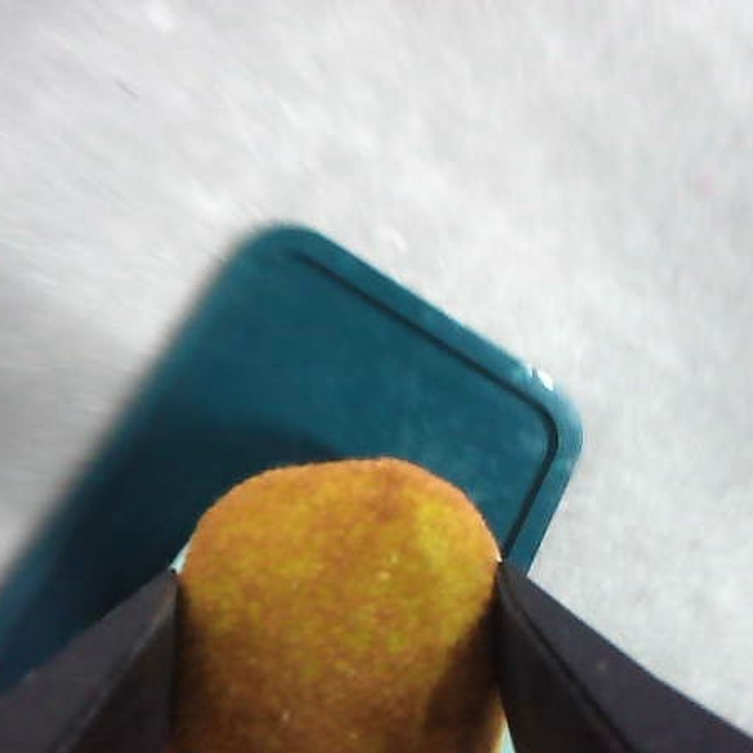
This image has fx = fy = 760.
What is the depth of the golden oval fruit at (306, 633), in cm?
11.0
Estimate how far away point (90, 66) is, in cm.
31.9
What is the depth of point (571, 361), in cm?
33.8
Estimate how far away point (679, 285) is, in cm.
36.0
